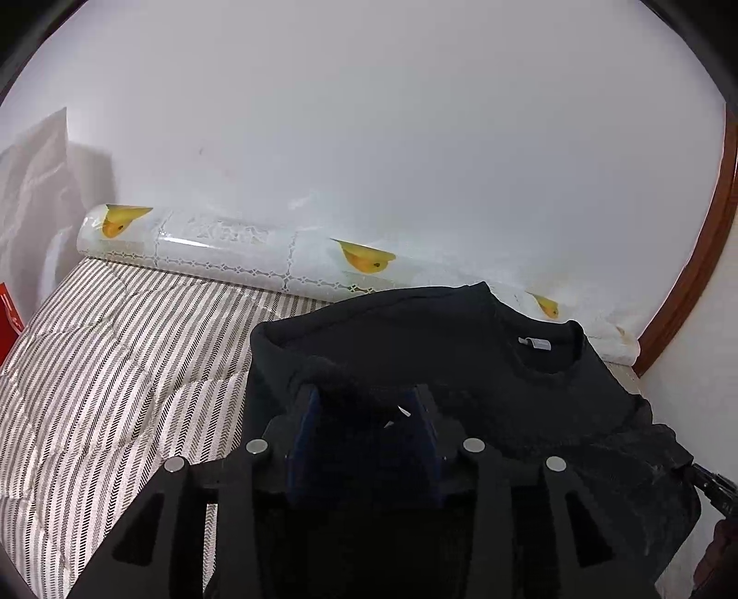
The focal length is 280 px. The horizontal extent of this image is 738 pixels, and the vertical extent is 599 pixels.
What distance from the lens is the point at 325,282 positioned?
227 mm

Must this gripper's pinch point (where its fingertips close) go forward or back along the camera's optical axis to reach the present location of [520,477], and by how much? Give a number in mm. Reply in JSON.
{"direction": "back", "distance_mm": 66}

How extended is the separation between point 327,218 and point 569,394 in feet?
1.00

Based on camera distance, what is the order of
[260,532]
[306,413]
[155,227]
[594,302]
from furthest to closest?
[594,302], [155,227], [306,413], [260,532]

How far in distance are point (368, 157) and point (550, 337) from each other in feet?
0.88

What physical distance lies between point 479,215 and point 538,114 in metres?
0.14

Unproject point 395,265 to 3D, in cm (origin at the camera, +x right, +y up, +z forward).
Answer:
(2.8, 4.8, 25.5)

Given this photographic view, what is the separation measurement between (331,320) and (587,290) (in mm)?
389

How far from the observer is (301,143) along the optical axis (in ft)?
0.72

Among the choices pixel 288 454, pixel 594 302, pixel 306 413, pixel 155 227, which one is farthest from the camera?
pixel 594 302

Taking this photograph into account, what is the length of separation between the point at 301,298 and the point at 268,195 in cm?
11.0

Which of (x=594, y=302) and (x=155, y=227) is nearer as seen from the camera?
(x=155, y=227)

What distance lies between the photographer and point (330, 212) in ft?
0.86

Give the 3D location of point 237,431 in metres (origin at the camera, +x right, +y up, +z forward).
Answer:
(-0.072, -0.064, 0.141)

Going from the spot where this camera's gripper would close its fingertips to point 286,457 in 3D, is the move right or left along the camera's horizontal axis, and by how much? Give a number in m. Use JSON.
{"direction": "left", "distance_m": 0.022}

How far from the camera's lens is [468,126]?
21.2 cm

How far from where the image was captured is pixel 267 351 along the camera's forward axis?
138 millimetres

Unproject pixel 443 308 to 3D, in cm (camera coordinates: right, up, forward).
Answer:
(6.3, 0.8, 22.3)

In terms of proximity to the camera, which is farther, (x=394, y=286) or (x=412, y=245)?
(x=412, y=245)

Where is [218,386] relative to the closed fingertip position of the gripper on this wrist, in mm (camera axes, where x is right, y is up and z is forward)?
(-91, -8, 26)

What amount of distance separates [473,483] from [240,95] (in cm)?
31.1

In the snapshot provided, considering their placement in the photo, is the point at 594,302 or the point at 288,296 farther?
the point at 594,302

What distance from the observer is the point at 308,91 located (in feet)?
0.62

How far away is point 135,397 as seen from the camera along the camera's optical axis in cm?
12.6

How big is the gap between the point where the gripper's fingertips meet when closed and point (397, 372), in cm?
5.4

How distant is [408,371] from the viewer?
185 millimetres

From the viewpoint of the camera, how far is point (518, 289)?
31.3 cm
